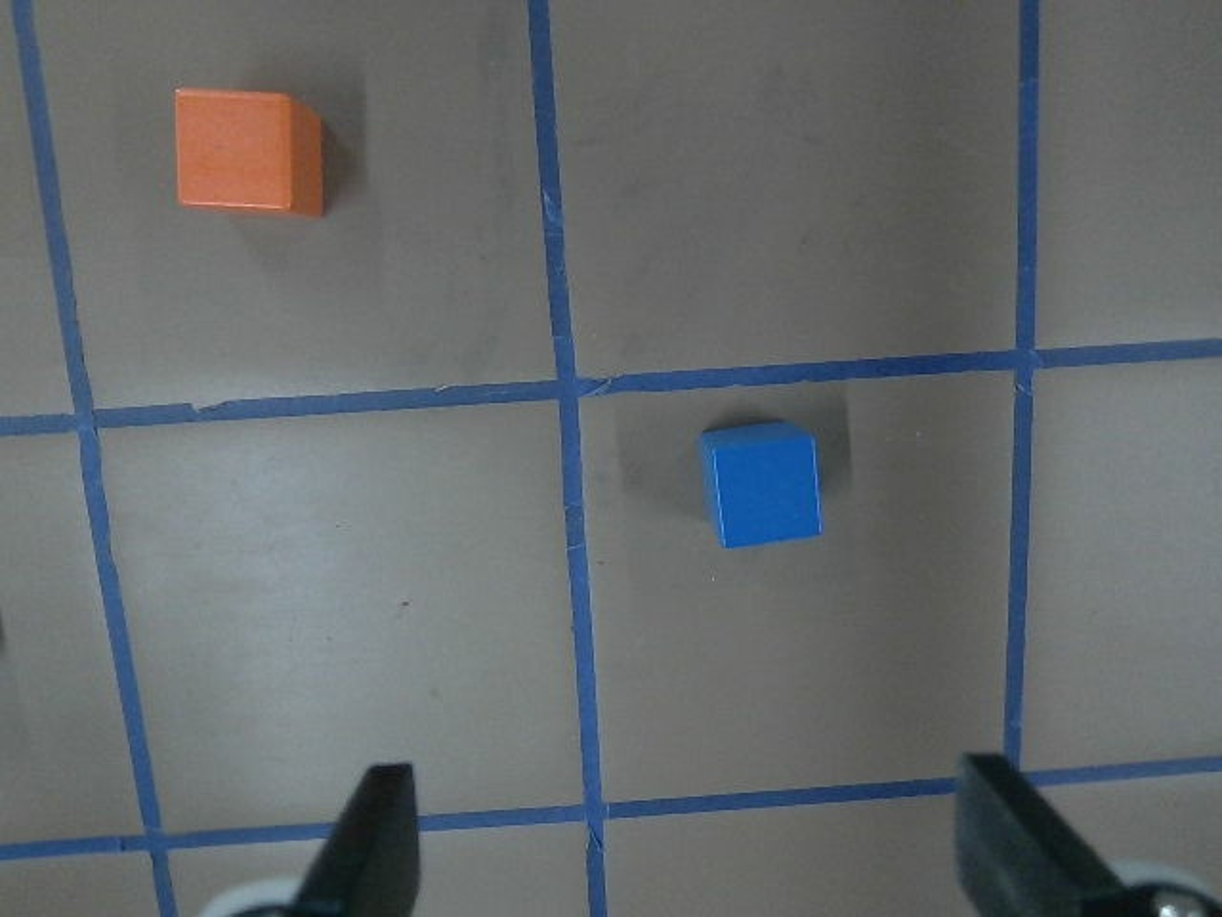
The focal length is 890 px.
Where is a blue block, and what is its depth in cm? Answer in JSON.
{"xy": [760, 467], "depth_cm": 41.3}
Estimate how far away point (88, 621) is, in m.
0.468
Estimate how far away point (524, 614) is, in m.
0.474
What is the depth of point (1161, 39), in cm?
43.0
